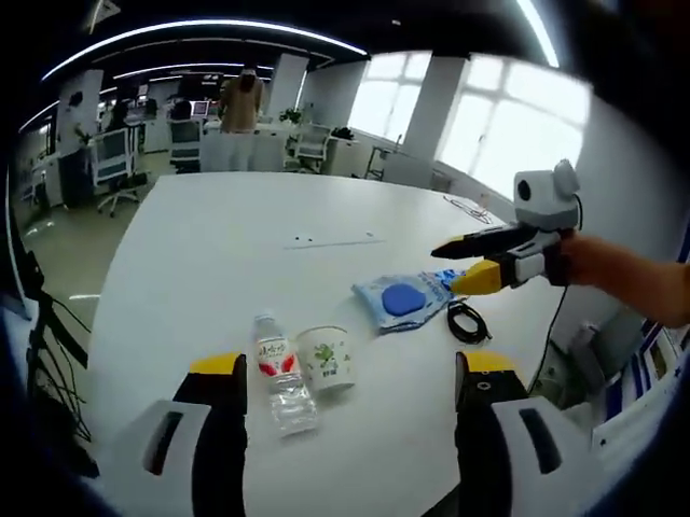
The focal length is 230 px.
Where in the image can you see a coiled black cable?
(466, 321)

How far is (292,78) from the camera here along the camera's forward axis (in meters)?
4.296

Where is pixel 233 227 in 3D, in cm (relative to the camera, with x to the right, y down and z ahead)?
(-30.4, -7.4, 52.8)

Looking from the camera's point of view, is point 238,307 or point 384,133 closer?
point 238,307

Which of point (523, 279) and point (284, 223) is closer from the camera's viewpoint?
point (523, 279)

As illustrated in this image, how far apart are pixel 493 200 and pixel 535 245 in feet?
8.174

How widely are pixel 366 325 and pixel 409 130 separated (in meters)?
3.355

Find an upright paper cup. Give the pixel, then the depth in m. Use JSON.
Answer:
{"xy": [327, 359], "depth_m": 0.258}

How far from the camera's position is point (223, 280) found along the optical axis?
379 mm

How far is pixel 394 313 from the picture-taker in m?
0.423

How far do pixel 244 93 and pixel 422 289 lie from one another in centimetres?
270.9

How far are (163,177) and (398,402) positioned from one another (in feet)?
3.630

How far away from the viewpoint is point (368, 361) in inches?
13.03

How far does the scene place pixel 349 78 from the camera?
394.1cm

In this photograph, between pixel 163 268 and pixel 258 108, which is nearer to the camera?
pixel 163 268

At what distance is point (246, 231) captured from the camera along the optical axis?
20.89 inches

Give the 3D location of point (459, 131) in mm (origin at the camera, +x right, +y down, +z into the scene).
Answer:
(1390, -1597, 2353)

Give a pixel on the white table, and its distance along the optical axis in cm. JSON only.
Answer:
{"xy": [194, 259], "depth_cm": 39.5}

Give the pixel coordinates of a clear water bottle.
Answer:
[278,374]

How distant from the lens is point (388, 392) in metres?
0.290

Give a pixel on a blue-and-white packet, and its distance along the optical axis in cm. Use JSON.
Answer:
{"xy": [401, 302], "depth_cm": 45.1}

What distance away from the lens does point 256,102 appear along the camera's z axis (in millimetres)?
2041
